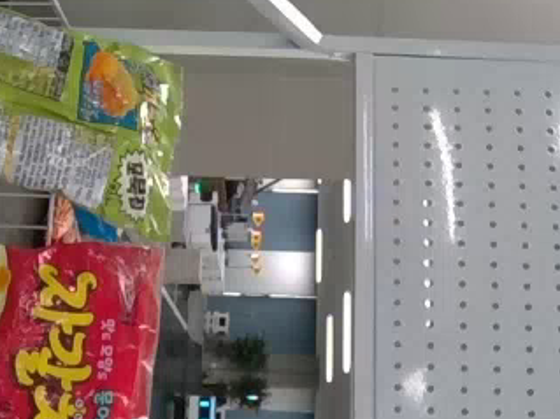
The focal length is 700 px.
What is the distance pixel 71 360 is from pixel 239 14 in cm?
144.4

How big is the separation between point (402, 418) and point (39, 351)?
26.4cm

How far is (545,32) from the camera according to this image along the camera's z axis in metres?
1.838

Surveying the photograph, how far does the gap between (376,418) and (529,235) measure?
18.5 centimetres

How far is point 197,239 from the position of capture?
7.169 meters

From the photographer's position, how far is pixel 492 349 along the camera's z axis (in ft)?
1.727

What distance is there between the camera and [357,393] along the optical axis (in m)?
0.510

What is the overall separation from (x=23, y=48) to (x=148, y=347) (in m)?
0.241

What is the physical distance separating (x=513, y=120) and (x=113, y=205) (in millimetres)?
325

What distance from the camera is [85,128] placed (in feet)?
1.686

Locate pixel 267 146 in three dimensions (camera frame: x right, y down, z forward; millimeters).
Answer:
(-42, -193, 2158)

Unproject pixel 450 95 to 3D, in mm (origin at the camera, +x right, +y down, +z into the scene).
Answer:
(136, -92, 585)

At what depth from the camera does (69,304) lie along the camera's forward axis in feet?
1.539

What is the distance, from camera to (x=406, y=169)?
0.565 meters

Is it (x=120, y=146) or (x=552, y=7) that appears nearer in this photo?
(x=120, y=146)

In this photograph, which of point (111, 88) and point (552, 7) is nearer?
point (111, 88)

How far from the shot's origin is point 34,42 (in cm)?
50.5

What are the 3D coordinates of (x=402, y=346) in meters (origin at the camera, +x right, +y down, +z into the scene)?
(0.090, 0.103, 0.522)

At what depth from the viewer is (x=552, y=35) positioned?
1835mm

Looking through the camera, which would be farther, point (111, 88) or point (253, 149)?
point (253, 149)

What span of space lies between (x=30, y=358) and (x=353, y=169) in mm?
290
